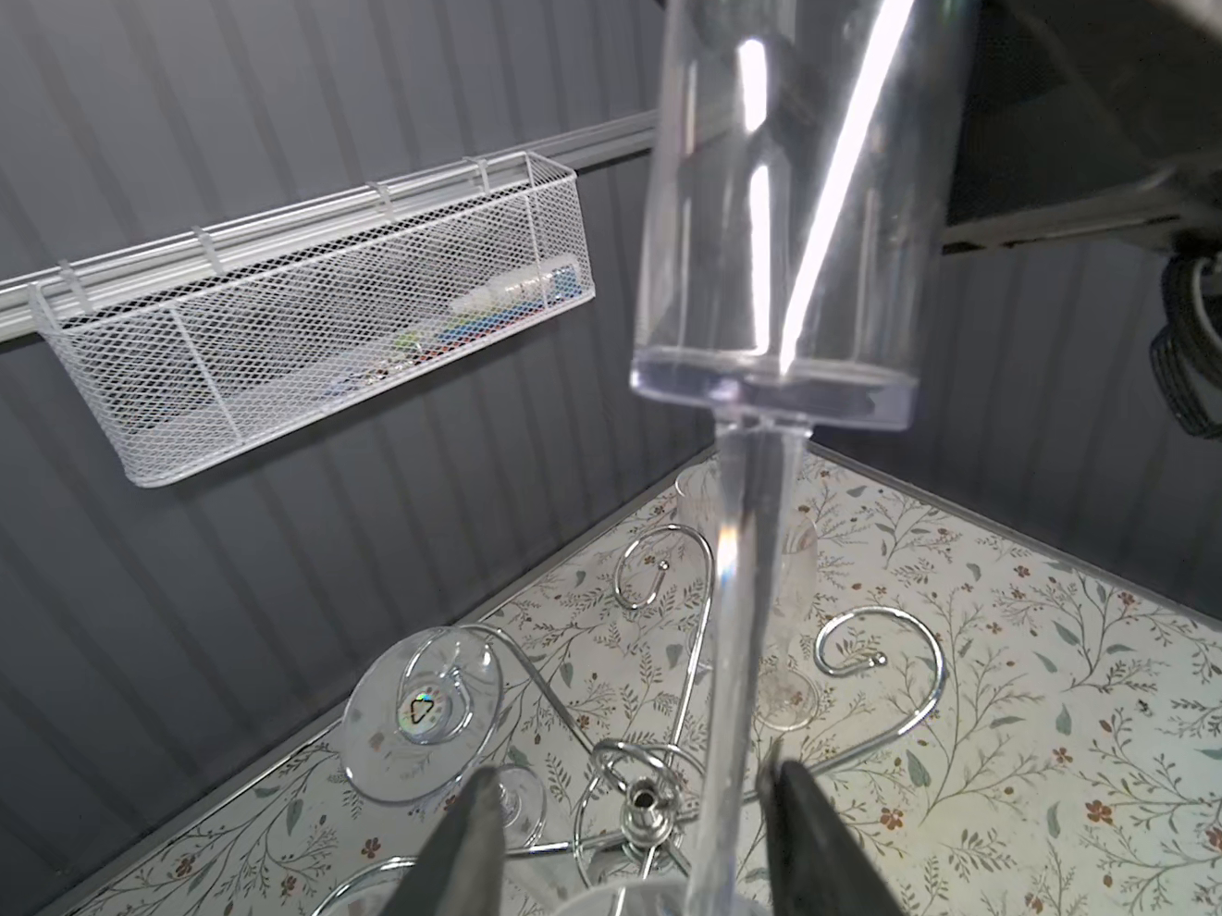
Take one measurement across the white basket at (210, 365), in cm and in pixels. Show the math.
True size ≈ 38.1 cm
Edges: (80, 393), (585, 248)
Size in pixels = sqrt((585 - 80)^2 + (393 - 248)^2) = 525 px
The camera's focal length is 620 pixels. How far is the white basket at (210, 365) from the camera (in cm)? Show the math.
Depth = focal length * true size / size in pixels = 620 * 38.1 / 525 = 45.0 cm
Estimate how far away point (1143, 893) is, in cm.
46.1
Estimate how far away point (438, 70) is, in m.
0.56
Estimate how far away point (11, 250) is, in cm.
42.3
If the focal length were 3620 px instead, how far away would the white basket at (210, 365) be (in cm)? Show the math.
Depth = focal length * true size / size in pixels = 3620 * 38.1 / 525 = 262.7 cm
